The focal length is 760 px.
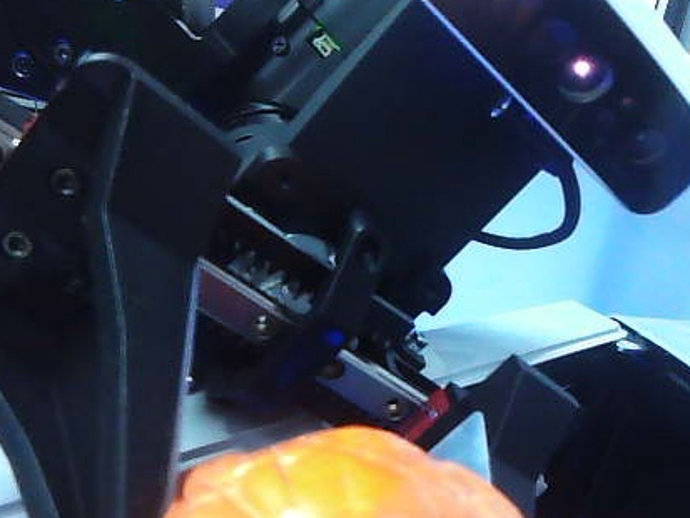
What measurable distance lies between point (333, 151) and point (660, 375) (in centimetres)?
20.3

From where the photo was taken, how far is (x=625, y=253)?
1.842 ft

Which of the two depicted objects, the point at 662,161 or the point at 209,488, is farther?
the point at 662,161

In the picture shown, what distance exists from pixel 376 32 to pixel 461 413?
9.2cm

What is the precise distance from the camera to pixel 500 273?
1.720ft

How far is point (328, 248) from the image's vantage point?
0.177m

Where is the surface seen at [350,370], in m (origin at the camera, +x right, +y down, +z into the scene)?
(0.001, 0.027, 0.185)

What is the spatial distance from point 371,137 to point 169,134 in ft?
0.171

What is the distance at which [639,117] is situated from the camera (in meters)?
0.153

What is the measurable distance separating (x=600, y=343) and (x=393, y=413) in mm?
137

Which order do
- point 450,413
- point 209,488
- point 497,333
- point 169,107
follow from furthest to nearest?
point 497,333, point 450,413, point 169,107, point 209,488

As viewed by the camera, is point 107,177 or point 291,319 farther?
point 291,319

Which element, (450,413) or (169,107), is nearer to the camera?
(169,107)

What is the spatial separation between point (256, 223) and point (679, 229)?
490 mm

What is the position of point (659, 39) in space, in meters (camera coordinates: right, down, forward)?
(0.062, -0.043, 0.151)

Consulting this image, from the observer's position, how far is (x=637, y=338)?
0.314 meters

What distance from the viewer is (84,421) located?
0.106 metres

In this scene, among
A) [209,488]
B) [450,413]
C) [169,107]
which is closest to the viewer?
[209,488]

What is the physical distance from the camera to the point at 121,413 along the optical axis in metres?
0.098

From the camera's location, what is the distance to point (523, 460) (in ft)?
0.562

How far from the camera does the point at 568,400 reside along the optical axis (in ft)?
0.603

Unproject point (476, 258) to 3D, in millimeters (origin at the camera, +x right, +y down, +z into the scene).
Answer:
(89, -1, 510)
